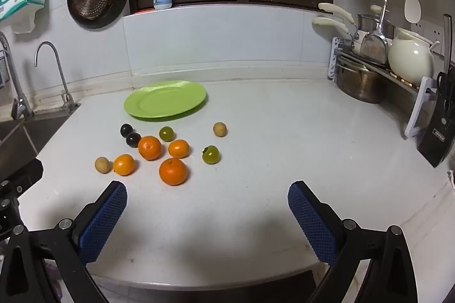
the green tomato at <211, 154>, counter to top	25mm
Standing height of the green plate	17mm
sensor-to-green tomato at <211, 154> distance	298mm
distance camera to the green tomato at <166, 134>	354mm
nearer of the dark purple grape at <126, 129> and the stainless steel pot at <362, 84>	The dark purple grape
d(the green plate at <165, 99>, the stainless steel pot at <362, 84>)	591mm
